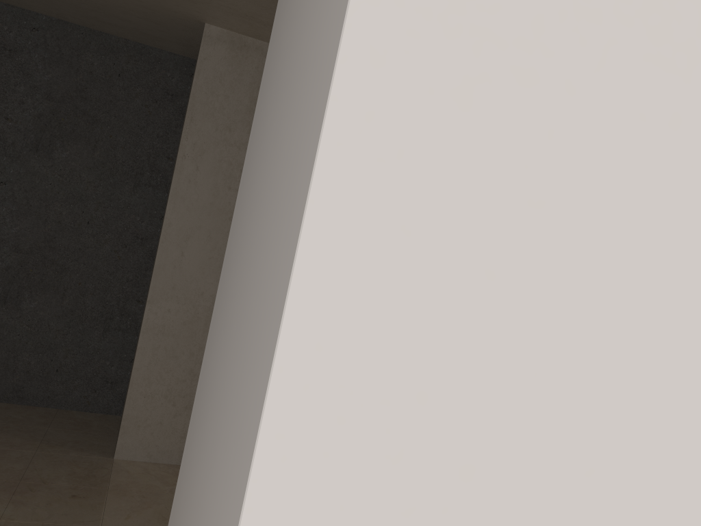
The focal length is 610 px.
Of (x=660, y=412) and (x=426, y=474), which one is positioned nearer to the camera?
(x=426, y=474)

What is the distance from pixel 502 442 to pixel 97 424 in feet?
12.4

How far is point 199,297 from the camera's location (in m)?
3.49

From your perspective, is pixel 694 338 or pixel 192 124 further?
pixel 192 124

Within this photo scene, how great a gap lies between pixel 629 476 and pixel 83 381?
399cm

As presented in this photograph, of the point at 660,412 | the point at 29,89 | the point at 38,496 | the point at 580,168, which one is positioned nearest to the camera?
the point at 580,168

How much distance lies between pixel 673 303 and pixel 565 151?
241mm

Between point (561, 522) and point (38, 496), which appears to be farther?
point (38, 496)

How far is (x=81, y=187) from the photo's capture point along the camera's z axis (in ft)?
13.1

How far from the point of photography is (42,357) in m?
3.99

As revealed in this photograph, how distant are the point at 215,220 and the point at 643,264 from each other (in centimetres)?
299

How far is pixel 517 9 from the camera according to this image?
2.16 feet

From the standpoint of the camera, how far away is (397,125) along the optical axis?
24.6 inches

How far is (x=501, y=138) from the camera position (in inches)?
26.0

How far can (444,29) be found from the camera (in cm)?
63

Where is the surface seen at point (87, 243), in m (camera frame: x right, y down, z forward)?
(-1.75, -0.13, 4.03)

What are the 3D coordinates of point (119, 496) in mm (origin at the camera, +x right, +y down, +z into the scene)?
(-1128, 1138, 2964)

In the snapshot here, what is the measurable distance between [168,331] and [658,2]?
10.3 ft

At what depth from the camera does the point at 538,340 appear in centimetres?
69

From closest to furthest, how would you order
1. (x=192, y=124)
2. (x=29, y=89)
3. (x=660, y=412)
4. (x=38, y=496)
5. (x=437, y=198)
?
(x=437, y=198)
(x=660, y=412)
(x=38, y=496)
(x=192, y=124)
(x=29, y=89)

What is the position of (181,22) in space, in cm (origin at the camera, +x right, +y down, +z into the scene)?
(-97, -138, 348)

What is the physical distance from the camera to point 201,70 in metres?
3.42

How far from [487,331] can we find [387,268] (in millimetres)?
138
